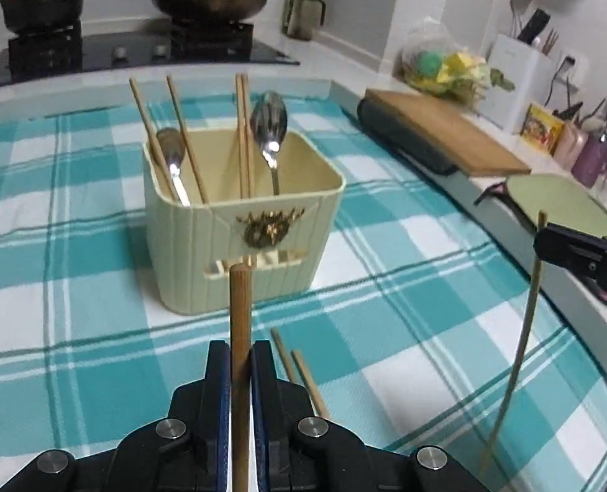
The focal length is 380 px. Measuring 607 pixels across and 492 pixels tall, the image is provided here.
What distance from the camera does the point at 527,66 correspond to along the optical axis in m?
0.78

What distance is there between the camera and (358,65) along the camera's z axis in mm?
1018

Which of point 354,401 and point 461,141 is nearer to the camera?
point 354,401

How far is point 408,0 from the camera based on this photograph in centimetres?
86.6

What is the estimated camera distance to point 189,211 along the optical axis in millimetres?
262

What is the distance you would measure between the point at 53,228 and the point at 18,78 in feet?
1.54

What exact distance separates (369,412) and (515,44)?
0.96 metres

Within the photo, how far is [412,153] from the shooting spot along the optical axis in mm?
662

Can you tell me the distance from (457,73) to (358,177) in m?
0.50

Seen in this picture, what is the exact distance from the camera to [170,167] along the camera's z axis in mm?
335

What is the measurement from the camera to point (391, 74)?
100.6cm

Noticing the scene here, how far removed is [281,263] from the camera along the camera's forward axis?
0.35 meters

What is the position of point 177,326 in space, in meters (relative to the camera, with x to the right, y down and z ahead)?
(-0.112, 0.073, 0.325)

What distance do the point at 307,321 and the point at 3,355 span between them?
0.942 ft

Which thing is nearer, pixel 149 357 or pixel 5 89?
pixel 149 357

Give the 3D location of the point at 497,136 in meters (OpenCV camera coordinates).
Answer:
(0.489, -0.267, 0.839)

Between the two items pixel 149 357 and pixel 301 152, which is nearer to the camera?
pixel 149 357
